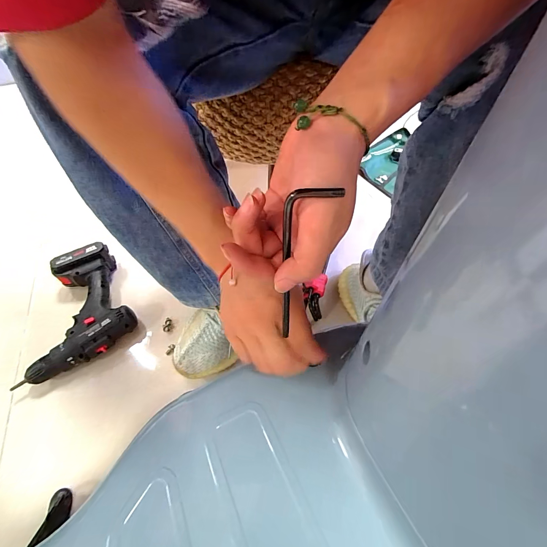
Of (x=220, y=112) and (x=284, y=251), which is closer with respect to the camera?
(x=284, y=251)

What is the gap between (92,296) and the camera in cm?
53.5

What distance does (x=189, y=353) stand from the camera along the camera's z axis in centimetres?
46.7

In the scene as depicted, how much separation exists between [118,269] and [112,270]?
0.57 inches

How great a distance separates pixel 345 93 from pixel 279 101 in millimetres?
329

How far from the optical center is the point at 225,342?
1.565ft

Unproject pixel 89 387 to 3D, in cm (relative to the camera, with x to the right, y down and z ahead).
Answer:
(-30.9, 19.0, 49.1)

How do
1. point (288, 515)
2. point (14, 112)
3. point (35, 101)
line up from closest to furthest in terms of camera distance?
point (288, 515) < point (35, 101) < point (14, 112)

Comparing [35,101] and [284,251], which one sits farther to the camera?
[35,101]

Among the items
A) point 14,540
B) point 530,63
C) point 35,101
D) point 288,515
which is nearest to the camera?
point 530,63

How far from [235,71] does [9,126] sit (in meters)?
1.294

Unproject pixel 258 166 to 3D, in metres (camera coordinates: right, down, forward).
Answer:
(-0.036, -0.250, 0.689)

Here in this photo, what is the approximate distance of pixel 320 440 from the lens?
0.804 ft

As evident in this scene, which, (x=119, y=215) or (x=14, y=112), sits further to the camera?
(x=14, y=112)

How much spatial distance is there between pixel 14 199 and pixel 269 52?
97.2 cm

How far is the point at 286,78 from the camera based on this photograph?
45.1 centimetres

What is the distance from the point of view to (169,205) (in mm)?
263

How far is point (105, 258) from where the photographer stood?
57.6 cm

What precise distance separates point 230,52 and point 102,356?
516 mm

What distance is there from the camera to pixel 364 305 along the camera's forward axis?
501 mm

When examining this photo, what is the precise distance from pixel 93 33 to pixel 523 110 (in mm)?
273

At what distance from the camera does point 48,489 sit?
404 millimetres

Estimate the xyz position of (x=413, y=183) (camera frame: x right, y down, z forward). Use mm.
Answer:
(157, -103, 349)
